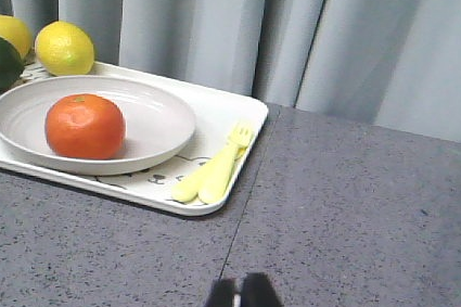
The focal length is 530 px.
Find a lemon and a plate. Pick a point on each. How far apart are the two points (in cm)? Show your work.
Lemon: at (63, 47), depth ≈ 62.7 cm
Plate: at (159, 120), depth ≈ 61.0 cm
Offset across the image ≈ 14.4 cm
Depth offset = 62.7 − 61.0 = 1.7 cm
Straight-line distance = √(offset across the image² + depth offset²) = √(14.4² + 1.7²) = 14.5 cm
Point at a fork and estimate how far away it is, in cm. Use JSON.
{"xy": [213, 189], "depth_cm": 48.4}
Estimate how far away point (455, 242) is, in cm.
48.9
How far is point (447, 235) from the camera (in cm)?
49.6
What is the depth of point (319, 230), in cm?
47.3
